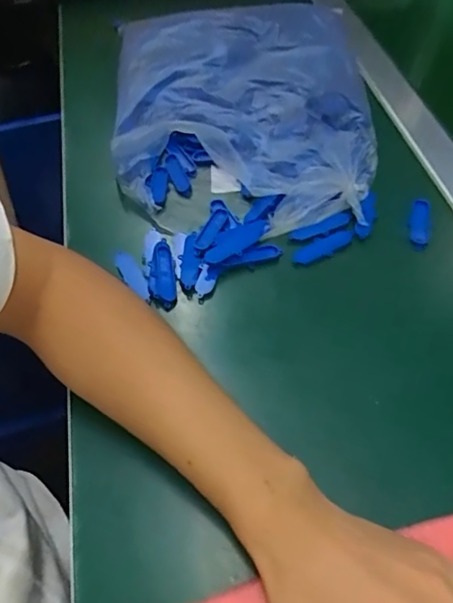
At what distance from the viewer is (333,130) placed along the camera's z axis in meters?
0.51

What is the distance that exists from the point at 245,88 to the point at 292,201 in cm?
15.2

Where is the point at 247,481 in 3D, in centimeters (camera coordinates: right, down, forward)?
(1.1, 9.5, 27.3)

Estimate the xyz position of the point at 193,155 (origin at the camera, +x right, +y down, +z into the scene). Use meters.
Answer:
(-0.032, -0.142, 0.495)

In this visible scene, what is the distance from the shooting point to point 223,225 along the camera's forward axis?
44.8 centimetres

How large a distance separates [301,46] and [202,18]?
0.518 feet

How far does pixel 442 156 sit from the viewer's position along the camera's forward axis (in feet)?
1.85

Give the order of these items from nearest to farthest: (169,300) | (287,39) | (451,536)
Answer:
(451,536)
(169,300)
(287,39)

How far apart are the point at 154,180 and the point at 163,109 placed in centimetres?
7.9

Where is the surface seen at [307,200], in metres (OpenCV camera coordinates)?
(0.071, -0.088, 0.448)

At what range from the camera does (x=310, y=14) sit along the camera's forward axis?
583 millimetres

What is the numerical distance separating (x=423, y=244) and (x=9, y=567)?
15.56 inches

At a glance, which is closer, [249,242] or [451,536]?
[451,536]

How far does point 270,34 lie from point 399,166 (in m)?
0.20

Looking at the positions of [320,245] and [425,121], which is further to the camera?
[425,121]

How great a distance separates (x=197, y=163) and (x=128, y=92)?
10.9 cm

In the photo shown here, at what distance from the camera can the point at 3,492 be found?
331 millimetres

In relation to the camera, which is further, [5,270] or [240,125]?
[240,125]

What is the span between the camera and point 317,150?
462 millimetres

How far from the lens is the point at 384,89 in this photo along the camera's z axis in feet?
1.95

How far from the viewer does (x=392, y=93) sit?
0.60 meters

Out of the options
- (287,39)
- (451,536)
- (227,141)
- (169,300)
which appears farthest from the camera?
(287,39)

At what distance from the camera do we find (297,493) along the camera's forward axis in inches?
10.89
